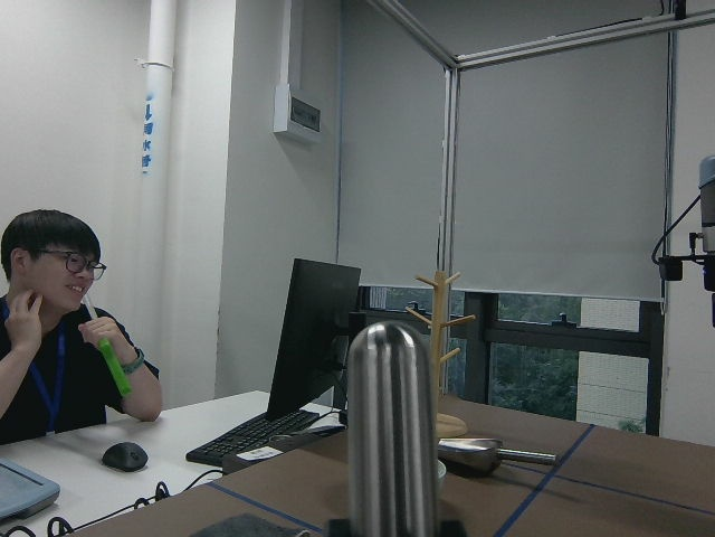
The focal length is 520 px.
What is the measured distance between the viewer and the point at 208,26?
251.5cm

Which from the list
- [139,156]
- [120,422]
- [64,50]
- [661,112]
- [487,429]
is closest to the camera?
[487,429]

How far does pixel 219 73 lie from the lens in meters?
2.466

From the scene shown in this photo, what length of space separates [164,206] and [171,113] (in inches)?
18.77

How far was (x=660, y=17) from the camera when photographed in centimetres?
114.9

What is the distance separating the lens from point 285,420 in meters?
1.418

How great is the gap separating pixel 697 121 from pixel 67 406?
2474 millimetres

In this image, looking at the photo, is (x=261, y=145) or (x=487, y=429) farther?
(x=261, y=145)

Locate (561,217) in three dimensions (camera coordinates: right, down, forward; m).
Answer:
(0.970, -0.257, 2.481)

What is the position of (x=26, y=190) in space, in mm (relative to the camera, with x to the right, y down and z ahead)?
(-1497, -365, 2338)

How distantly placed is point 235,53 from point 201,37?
9.31 inches

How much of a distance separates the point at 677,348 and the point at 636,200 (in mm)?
661

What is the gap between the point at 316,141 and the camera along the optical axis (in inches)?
113.82

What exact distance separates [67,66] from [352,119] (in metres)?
1.538

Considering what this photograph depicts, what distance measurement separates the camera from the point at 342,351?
1.349 m

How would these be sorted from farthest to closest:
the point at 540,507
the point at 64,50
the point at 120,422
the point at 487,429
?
the point at 64,50 > the point at 120,422 > the point at 487,429 > the point at 540,507

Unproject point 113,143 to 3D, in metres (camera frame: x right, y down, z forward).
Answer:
(-1.262, -0.659, 2.679)

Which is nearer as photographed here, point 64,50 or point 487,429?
point 487,429

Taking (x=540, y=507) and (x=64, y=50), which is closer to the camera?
(x=540, y=507)

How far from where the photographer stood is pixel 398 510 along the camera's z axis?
5.34 inches

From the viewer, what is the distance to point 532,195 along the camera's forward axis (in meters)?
2.557

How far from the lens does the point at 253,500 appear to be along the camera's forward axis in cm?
72.0

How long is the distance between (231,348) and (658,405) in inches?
77.06
